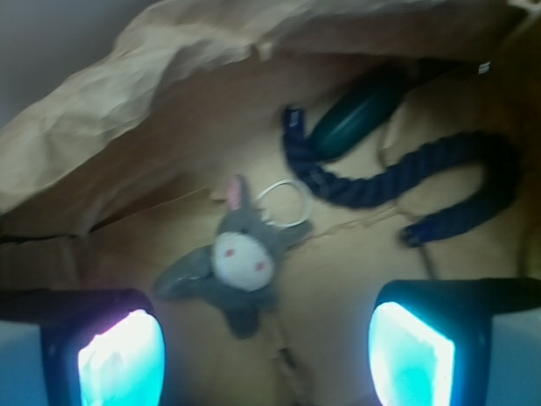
Next: depth of the spot at pixel (294, 224) minus depth of the crumpled brown paper bag at (146, 98).
[A] 10.0 cm
[B] 14.7 cm

A

What's the distance from my viewpoint to the spot at pixel (357, 280)?
[A] 5.5 cm
[B] 32.0 cm
[C] 17.8 cm
[D] 9.9 cm

C

i need the depth for the spot at pixel (509, 19)
[A] 15.9 cm
[B] 9.0 cm

B

farther from camera: the spot at pixel (469, 203) than the spot at pixel (128, 52)?
[A] Yes
[B] No

A

How far away does the spot at pixel (365, 263) sit from the point where this was shot?
[A] 9.0 cm
[B] 17.9 cm
[C] 4.6 cm
[D] 2.3 cm

B

From the crumpled brown paper bag at (146, 98), how far is the spot at pixel (80, 235)?
[A] 74.6 cm
[B] 40.6 cm
[C] 22.1 cm
[D] 12.0 cm

D

how far away is the spot at pixel (80, 235) from the camera in this shot
[A] 33.1 cm
[B] 15.5 cm

B

